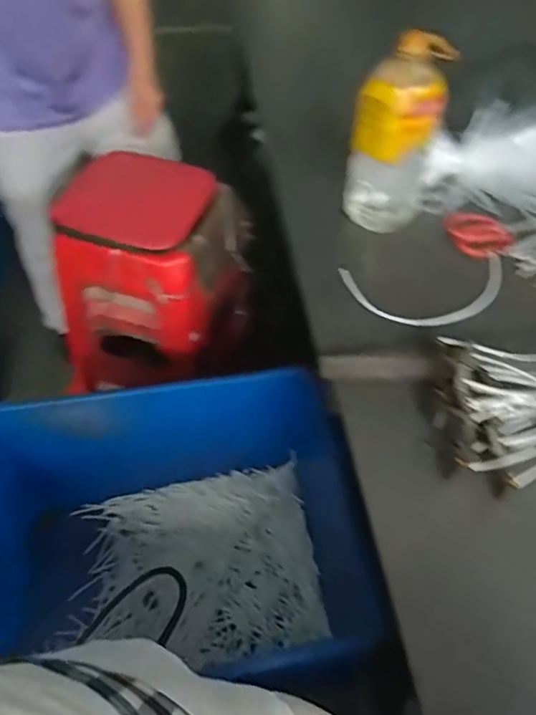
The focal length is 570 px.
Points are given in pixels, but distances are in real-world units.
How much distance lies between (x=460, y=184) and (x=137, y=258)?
60.7 cm

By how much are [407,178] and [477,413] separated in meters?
0.43

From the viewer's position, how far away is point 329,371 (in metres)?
0.76

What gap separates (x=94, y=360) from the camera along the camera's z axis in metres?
1.34

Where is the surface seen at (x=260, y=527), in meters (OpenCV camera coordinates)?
(-0.014, 0.313, 1.045)

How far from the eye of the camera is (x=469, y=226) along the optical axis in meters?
0.95

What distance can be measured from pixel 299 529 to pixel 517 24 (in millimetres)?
1877

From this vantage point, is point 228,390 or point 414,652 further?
point 228,390

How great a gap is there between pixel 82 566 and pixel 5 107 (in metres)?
0.98

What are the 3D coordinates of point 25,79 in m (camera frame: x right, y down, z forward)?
(-0.519, -0.596, 1.219)

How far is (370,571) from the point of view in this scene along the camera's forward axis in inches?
25.26

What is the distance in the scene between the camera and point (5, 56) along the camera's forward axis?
3.864ft

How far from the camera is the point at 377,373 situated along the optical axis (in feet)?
2.54

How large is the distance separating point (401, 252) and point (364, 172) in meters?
0.15

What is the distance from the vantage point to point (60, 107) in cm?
126.9

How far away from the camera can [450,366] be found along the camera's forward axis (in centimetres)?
70.9

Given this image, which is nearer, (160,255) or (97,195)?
(160,255)

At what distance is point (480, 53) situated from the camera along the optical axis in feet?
6.24

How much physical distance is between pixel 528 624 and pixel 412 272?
1.862 ft

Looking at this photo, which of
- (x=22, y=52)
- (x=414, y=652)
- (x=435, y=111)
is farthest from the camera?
(x=22, y=52)

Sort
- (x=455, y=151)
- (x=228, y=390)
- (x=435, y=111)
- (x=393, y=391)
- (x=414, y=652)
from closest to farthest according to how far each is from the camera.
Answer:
(x=414, y=652)
(x=393, y=391)
(x=435, y=111)
(x=228, y=390)
(x=455, y=151)

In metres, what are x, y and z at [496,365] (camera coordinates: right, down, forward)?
(0.300, 0.011, 0.749)

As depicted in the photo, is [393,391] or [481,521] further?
[393,391]
